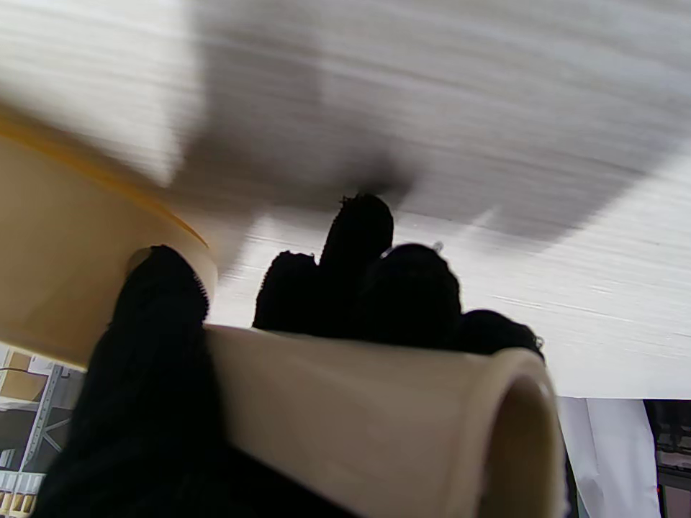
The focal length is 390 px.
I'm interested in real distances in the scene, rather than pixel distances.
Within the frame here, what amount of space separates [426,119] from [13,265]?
0.337 ft

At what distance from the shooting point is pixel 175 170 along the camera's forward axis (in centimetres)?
11.1

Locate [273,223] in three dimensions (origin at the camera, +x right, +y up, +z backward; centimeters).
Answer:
(-2.5, 1.2, -13.7)

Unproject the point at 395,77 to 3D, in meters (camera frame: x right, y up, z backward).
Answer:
(0.009, 0.031, -0.068)

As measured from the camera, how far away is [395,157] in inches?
3.52

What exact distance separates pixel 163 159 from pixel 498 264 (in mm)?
113

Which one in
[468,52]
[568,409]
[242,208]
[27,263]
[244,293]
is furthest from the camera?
[568,409]

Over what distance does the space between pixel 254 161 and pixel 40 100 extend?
0.158 ft

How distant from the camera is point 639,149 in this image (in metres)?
0.075

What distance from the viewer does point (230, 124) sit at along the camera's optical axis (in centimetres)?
8.8

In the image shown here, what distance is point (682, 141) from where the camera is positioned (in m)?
0.071

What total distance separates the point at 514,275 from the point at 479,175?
72 mm

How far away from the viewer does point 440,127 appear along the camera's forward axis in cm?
7.8

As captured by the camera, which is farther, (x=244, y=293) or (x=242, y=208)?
(x=244, y=293)

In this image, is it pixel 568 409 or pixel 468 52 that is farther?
pixel 568 409

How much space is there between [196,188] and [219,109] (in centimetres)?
4.0

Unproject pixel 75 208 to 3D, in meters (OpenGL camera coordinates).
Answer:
(-0.072, 0.013, -0.106)

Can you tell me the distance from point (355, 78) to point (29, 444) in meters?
0.878

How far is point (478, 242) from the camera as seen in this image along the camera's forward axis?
0.413 ft

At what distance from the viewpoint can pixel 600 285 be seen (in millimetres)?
145

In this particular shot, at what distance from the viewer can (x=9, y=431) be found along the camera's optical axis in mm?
661

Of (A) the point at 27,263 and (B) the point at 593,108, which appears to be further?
(A) the point at 27,263

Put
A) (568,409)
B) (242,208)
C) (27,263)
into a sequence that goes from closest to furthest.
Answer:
(27,263), (242,208), (568,409)
